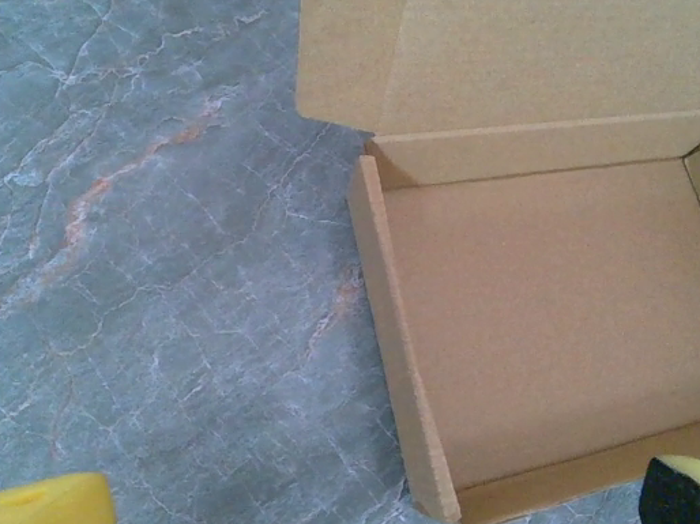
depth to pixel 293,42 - 26 cm
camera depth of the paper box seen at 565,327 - 25 cm
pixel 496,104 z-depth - 22 cm
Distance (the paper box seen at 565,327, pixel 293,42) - 19 cm
